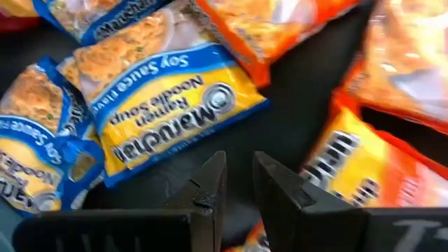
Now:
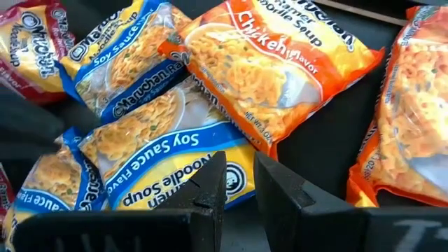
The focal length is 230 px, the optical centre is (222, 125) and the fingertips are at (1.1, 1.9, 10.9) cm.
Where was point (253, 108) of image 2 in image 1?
[246, 23]
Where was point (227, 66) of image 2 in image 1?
out of view
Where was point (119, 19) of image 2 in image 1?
out of view
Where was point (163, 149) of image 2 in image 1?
[150, 70]
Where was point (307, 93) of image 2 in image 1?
[301, 11]
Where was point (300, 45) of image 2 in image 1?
out of view
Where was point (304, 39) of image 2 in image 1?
out of view
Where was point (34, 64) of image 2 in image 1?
out of view
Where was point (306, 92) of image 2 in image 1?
[300, 9]
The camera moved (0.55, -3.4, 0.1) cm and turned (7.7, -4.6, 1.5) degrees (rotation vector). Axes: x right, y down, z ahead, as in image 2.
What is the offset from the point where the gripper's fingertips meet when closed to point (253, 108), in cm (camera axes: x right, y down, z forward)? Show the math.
In image 1: (246, 23)
Lens distortion: small
Corrected for the turn = (246, 23) rotated by (-7.7, 4.6, -1.5) degrees = (261, 56)
Shift in y = 56 - 108 = -52 px
Pixels from centre = 56 - 125 = -69 px
Depth = (focal length * move down - pixels from centre * move ahead) / shift = (230 * (-3.4) - (-69) * 0.1) / (-52) = (-782 - (-6.9)) / (-52) = -775.1 / (-52) = 14.9 cm
Right of the camera = (x - centre x) * depth / focal length = (253 - 222) * 14.9 / 230 = 2.0 cm
Down from the camera = (y - centre y) * depth / focal length = (108 - 125) * 14.9 / 230 = -1.1 cm
Offset = (right, down, depth) - fingertips = (2.0, -1.1, 14.9) - (1.1, 1.9, 10.9) = (0.9, -3.0, 4.0) cm
Is that point where the fingertips would close? no
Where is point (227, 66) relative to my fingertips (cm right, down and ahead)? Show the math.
In image 1: out of view, so can't triangulate
Estimated depth ~ 15.9 cm
Right of the camera = (x - centre x) * depth / focal length = (227 - 222) * 15.9 / 230 = 0.3 cm
Down from the camera = (y - centre y) * depth / focal length = (66 - 125) * 15.9 / 230 = -4.1 cm
Offset = (right, down, depth) - fingertips = (0.3, -4.1, 15.9) - (1.1, 1.9, 10.9) = (-0.8, -6.0, 5.0) cm
Is that point where the fingertips would close? no
